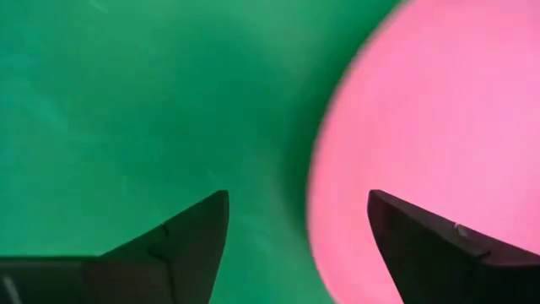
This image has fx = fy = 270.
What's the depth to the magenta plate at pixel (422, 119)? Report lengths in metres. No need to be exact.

0.13 m

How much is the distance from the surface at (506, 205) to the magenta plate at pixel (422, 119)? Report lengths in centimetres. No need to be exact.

8 cm

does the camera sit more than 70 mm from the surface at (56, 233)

Yes

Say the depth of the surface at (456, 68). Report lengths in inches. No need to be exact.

5 in

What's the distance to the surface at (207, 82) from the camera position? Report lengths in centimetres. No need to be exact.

11 cm

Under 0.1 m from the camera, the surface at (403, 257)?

Yes

